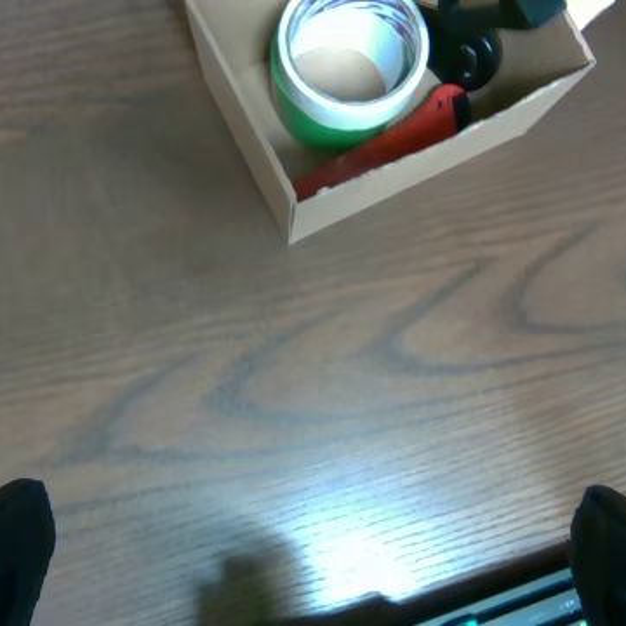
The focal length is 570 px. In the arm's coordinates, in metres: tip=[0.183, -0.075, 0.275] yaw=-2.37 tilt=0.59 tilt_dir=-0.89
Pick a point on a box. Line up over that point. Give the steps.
Box: pixel (545, 59)
Spot straight below the gripper: (277, 420)
Offset right in the image: about 0.156 m
Offset up in the image: about 0.221 m
Image right, in the arm's axes = (cos(yaw), sin(yaw)) = (cos(-2.37), sin(-2.37)) = (-0.717, -0.697)
Image up, in the arm's axes = (-sin(yaw), cos(yaw)) = (0.697, -0.717)
Move = offset right * image right + offset up * image up = 0.156 * (-0.717, -0.697) + 0.221 * (0.697, -0.717) = (0.042, -0.267) m
Target = tip + move = (0.183, -0.075) + (0.042, -0.267) = (0.225, -0.342) m
Length of the move = sqrt(0.042^2 + (-0.267)^2) = 0.270 m
Already lined up (within 0.02 m)? 0.270 >= 0.02, so no
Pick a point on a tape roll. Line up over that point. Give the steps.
Tape roll: pixel (376, 28)
Spot straight below the gripper: (277, 420)
Offset right in the image: about 0.057 m
Offset up in the image: about 0.251 m
Image right, in the arm's axes = (cos(yaw), sin(yaw)) = (cos(-2.37), sin(-2.37)) = (-0.717, -0.697)
Image up, in the arm's axes = (-sin(yaw), cos(yaw)) = (0.697, -0.717)
Move = offset right * image right + offset up * image up = 0.057 * (-0.717, -0.697) + 0.251 * (0.697, -0.717) = (0.134, -0.220) m
Target = tip + move = (0.183, -0.075) + (0.134, -0.220) = (0.317, -0.295) m
Length of the move = sqrt(0.134^2 + (-0.220)^2) = 0.258 m
Already lined up (within 0.02 m)? 0.258 >= 0.02, so no
